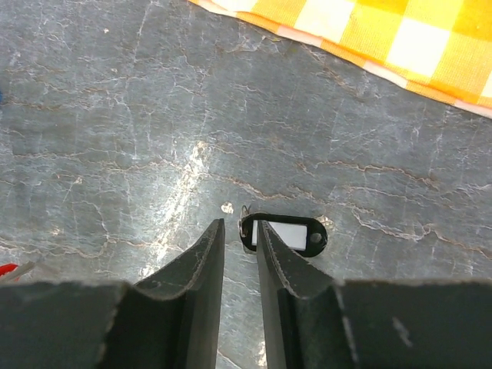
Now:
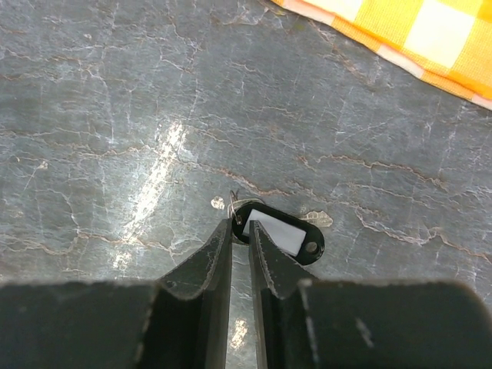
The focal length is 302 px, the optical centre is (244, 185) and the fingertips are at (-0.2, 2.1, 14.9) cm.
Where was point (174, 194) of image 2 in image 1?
[189, 201]
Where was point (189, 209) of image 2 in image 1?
[202, 214]
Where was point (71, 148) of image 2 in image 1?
[101, 165]
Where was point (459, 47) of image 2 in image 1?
[437, 58]
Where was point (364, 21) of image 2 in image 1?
[348, 41]
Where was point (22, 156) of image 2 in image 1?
[61, 173]
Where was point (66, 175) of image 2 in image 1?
[97, 188]
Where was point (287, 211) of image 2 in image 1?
[289, 213]
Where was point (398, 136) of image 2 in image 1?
[388, 141]
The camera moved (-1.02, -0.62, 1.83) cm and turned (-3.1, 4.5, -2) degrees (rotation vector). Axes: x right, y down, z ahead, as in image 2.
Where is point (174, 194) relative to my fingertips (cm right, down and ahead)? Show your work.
Same point in image 1: (189, 201)
Lens distortion: small
Without the rotation = (189, 201) rotated by (3.1, -4.5, 2) degrees = (164, 182)
Shift in y = 182 - 194 = -12 px
Pixels from centre = 182 - 185 = -3 px
Depth = (focal length * move down - pixels from centre * move ahead) / shift = (302 * (-0.62) - (-3) * 1.83) / (-12) = (-187.24 - (-5.49)) / (-12) = -181.75 / (-12) = 15.1 cm
Right of the camera = (x - centre x) * depth / focal length = (174 - 244) * 15.1 / 302 = -3.5 cm
Down from the camera = (y - centre y) * depth / focal length = (194 - 185) * 15.1 / 302 = 0.5 cm
Offset = (right, down, depth) - fingertips = (-3.5, 0.5, 15.1) - (-0.2, 2.1, 14.9) = (-3.3, -1.6, 0.2) cm
Would closing now pinch that exact spot? maybe
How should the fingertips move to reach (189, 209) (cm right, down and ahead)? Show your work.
Same point in image 1: (202, 214)
Lens distortion: small
Without the rotation = (202, 214) rotated by (3.1, -4.5, 2) degrees = (177, 196)
Shift in y = 196 - 209 = -13 px
Pixels from centre = 196 - 185 = 11 px
Depth = (focal length * move down - pixels from centre * move ahead) / shift = (302 * (-0.62) - 11 * 1.83) / (-13) = (-187.24 - 20.13) / (-13) = -207.37 / (-13) = 16.0 cm
Right of the camera = (x - centre x) * depth / focal length = (189 - 244) * 16.0 / 302 = -2.9 cm
Down from the camera = (y - centre y) * depth / focal length = (209 - 185) * 16.0 / 302 = 1.3 cm
Offset = (right, down, depth) - fingertips = (-2.9, 1.3, 16.0) - (-0.2, 2.1, 14.9) = (-2.7, -0.8, 1.1) cm
Would closing now pinch that exact spot? maybe
